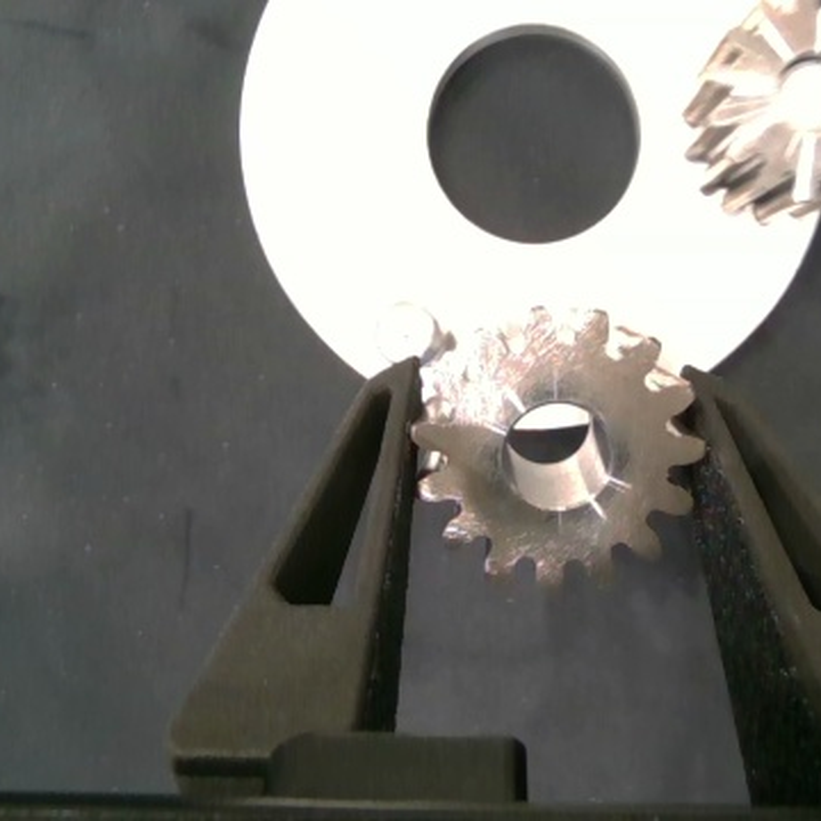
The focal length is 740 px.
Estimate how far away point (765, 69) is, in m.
0.140
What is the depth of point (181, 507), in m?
0.186
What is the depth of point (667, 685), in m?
0.190
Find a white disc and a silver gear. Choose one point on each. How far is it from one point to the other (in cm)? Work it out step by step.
White disc: at (676, 265), depth ≈ 17.0 cm
Silver gear: at (564, 361), depth ≈ 10.3 cm
Gap across the image ≈ 4.2 cm
Depth gap = 17.0 − 10.3 = 6.7 cm
Total distance = √(gap across the image² + depth gap²) = √(4.2² + 6.7²) = 7.9 cm
